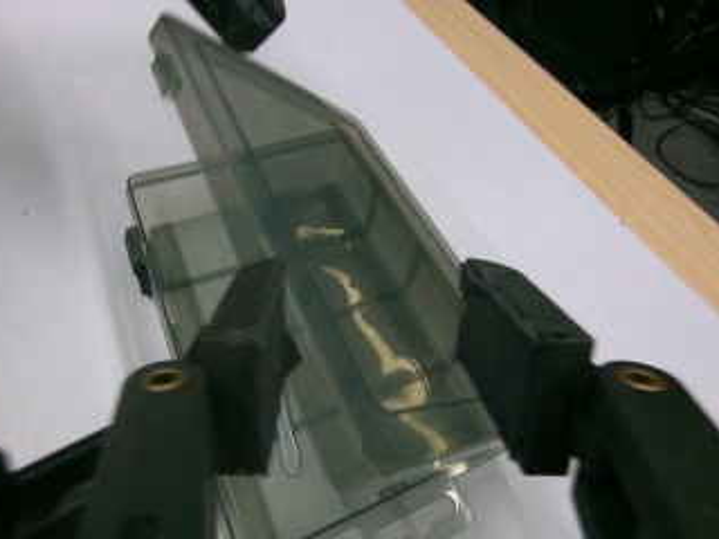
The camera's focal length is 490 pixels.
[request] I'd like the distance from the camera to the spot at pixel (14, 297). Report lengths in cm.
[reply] approximately 24.6 cm
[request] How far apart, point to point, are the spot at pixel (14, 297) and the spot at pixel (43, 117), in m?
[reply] approximately 0.148 m
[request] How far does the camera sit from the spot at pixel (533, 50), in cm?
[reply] approximately 159.7 cm
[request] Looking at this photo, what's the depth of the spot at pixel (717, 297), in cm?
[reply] approximately 34.4 cm
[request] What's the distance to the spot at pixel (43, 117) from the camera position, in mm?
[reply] approximately 325 mm
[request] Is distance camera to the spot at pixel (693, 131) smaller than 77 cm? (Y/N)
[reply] N
